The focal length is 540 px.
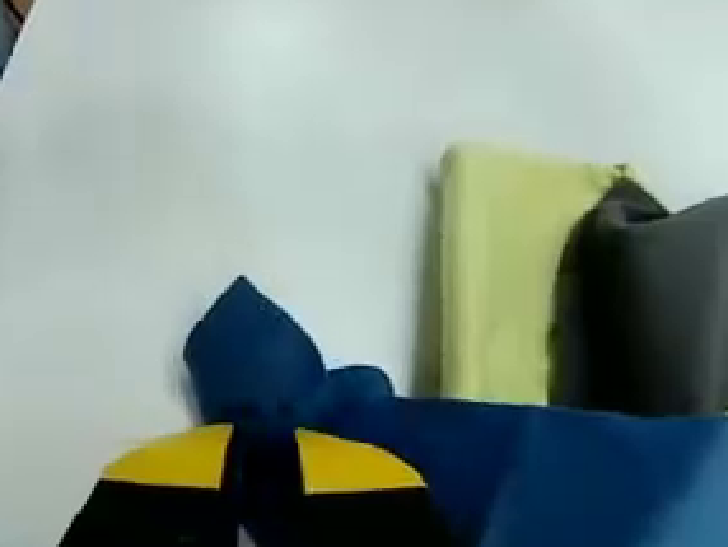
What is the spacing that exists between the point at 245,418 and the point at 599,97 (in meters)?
0.26

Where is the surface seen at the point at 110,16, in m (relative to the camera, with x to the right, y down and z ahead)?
(-0.129, -0.133, 0.235)

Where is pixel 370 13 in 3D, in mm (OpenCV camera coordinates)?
(8, -144, 279)

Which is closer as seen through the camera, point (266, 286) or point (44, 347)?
point (44, 347)

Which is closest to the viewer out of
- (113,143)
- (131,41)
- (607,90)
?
(113,143)

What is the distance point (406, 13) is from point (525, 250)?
0.581 feet

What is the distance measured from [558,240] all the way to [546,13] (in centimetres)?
22.6

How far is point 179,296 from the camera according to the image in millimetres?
154

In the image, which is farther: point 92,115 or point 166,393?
point 92,115

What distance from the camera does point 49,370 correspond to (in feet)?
0.43

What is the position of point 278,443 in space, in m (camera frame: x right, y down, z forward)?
(-0.018, 0.040, 0.119)

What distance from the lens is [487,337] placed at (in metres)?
0.15

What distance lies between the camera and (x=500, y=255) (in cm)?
17.8

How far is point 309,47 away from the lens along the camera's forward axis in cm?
24.6

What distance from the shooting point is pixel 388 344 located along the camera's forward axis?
0.527 ft

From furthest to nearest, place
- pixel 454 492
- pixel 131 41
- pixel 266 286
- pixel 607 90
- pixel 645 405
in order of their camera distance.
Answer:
pixel 607 90 > pixel 131 41 > pixel 266 286 > pixel 645 405 > pixel 454 492

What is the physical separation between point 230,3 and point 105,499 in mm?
264

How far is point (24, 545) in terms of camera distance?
0.333 feet

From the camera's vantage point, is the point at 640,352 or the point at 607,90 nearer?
the point at 640,352

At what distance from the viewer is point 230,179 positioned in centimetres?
18.5

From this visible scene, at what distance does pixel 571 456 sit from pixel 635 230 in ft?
0.30

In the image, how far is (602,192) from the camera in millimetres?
217

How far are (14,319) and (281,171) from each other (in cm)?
10.6
